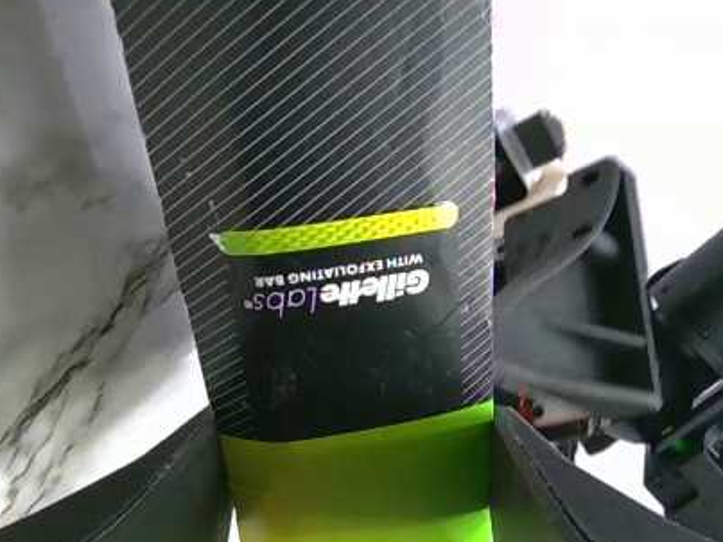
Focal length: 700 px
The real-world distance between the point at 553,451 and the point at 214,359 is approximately 5.9 centimetres.
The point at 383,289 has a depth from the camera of 11.8 centimetres.
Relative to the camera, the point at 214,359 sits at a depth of 12.2 centimetres.
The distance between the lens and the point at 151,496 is 9.3 centimetres.
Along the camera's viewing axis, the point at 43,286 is 17.5 centimetres out.
